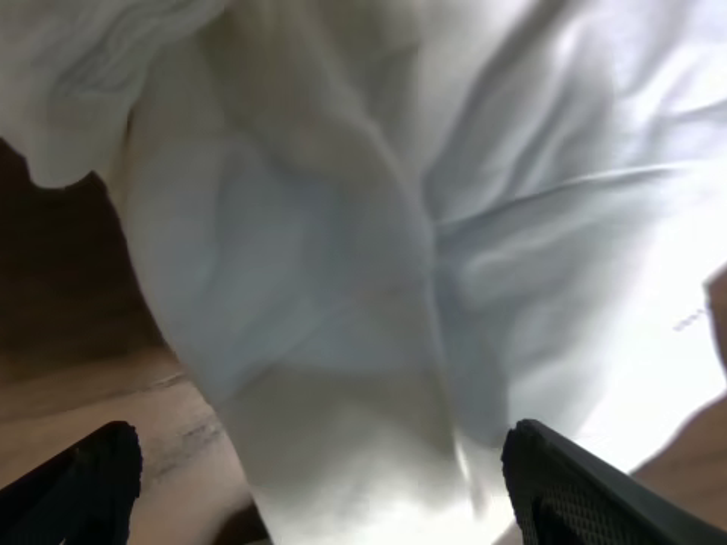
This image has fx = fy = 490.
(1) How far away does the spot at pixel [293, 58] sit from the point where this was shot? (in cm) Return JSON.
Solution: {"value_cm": 9.4}
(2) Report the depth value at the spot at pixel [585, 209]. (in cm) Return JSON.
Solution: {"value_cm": 11.8}
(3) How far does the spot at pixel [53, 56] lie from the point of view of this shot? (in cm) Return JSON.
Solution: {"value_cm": 8.5}
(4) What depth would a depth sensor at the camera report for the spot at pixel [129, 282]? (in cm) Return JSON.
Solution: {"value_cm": 10.6}
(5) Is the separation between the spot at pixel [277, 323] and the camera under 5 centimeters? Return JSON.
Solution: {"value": false}
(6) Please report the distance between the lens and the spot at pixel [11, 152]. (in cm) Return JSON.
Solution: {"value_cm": 9.5}
